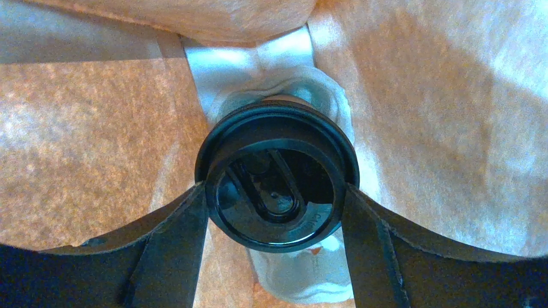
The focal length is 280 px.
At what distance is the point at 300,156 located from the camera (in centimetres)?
13.5

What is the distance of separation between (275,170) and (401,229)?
0.067 meters

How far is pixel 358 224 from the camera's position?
11.7 cm

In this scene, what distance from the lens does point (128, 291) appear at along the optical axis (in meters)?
0.066

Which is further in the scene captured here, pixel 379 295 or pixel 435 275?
pixel 379 295

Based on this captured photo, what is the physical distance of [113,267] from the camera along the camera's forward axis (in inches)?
2.38

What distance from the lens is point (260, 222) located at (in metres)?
0.146

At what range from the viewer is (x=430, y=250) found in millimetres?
66

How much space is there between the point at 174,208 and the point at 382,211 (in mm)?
78

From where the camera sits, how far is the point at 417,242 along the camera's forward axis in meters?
0.075

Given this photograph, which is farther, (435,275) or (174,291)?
(174,291)

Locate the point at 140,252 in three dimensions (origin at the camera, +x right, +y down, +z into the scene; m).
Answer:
(-0.036, 0.025, 0.072)

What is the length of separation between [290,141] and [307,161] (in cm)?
1.7

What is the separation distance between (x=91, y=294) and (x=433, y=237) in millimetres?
87

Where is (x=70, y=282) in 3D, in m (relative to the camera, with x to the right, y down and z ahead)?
(-0.038, 0.023, 0.050)

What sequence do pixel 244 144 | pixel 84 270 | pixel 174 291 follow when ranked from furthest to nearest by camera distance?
pixel 244 144
pixel 174 291
pixel 84 270

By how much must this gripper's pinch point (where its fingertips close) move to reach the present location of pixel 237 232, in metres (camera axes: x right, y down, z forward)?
(-0.021, 0.022, 0.001)

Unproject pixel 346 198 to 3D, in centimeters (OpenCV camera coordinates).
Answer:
(3.4, 2.1, 13.7)

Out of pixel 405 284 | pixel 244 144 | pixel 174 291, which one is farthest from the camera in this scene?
pixel 244 144

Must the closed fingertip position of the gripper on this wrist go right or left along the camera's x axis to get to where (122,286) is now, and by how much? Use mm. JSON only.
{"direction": "left", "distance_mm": 35}

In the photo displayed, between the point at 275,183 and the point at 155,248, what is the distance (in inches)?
2.78

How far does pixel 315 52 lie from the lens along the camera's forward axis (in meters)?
0.231

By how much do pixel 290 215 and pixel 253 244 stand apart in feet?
0.090

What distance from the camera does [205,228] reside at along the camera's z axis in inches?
5.35

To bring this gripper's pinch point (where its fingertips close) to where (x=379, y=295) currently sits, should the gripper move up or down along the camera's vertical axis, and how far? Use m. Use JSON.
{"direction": "down", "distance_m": 0.028}

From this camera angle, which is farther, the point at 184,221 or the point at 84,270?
the point at 184,221

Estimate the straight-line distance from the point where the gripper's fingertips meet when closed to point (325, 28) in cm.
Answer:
14.2
